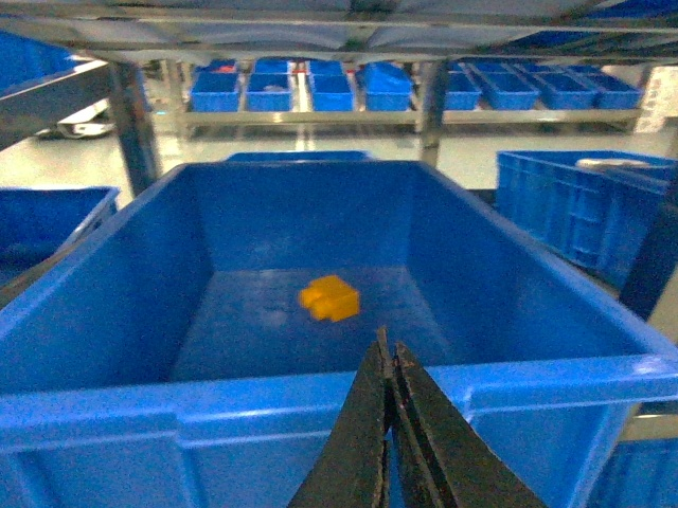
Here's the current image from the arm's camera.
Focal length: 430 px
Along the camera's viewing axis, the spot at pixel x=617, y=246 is 65 cm out.
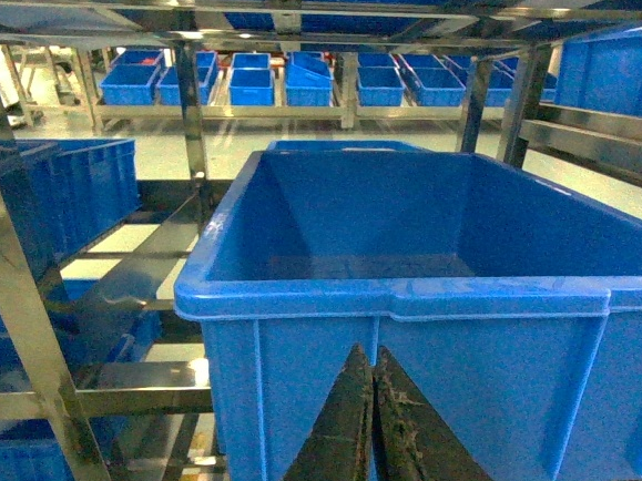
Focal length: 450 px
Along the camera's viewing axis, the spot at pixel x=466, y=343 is 26 cm out.
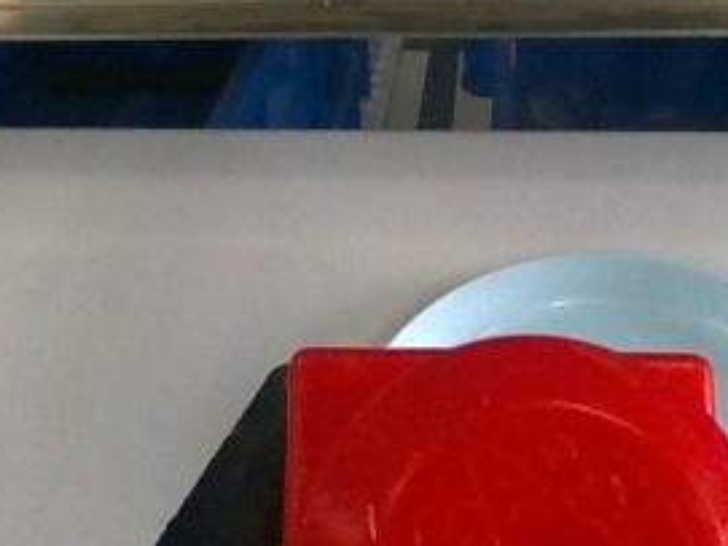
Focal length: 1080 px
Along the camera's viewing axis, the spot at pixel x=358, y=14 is 43 cm out.
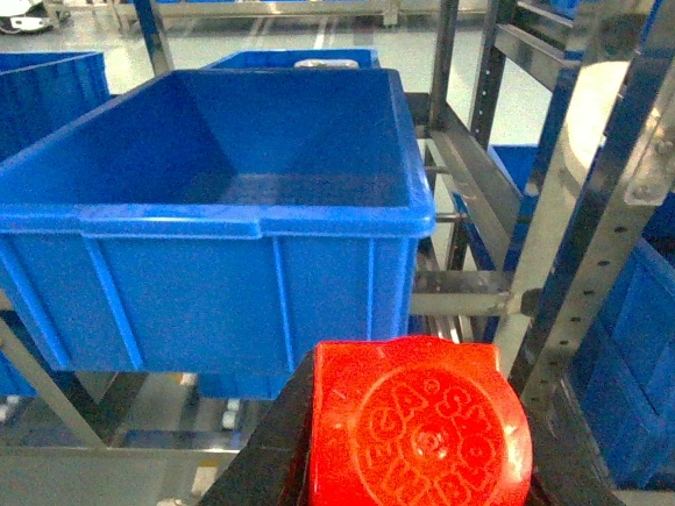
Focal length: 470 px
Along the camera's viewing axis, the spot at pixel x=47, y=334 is 37 cm out.
